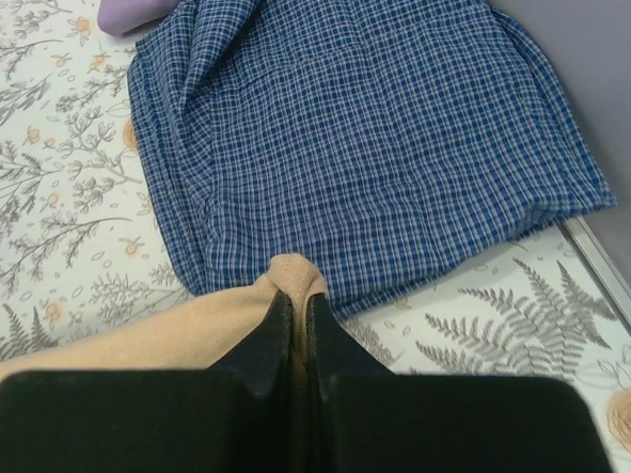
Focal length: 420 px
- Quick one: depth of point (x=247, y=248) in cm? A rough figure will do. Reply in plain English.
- Its depth is about 27 centimeters.
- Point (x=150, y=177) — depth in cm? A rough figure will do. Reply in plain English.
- 33 centimeters from the camera.
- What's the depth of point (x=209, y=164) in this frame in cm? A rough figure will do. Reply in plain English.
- It's about 31 centimeters away.
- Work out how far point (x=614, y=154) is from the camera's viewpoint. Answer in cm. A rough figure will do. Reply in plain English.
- About 27 centimeters.
